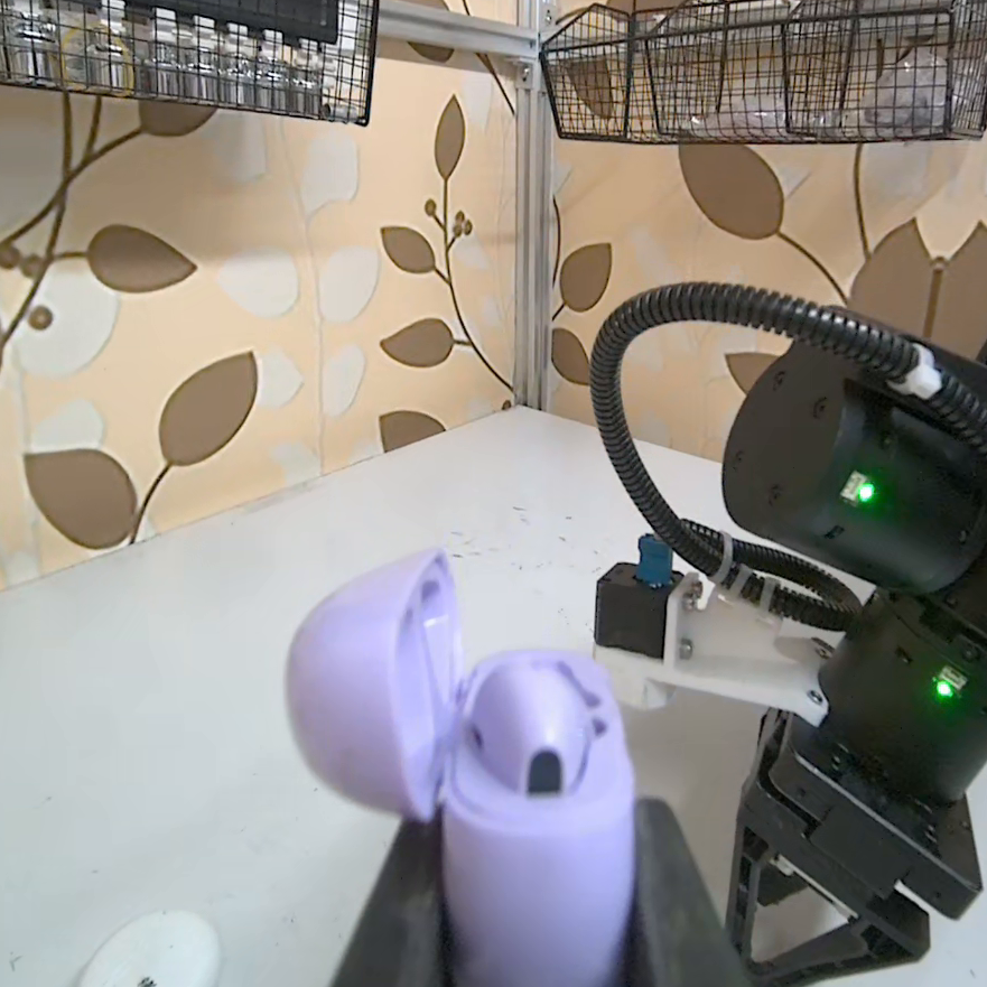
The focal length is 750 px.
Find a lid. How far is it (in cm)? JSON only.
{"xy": [374, 653], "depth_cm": 8.3}
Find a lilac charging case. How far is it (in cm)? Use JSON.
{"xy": [493, 746], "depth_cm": 8.1}
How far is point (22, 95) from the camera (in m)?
0.527
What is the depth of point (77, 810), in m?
0.367
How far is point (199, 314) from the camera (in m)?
0.653
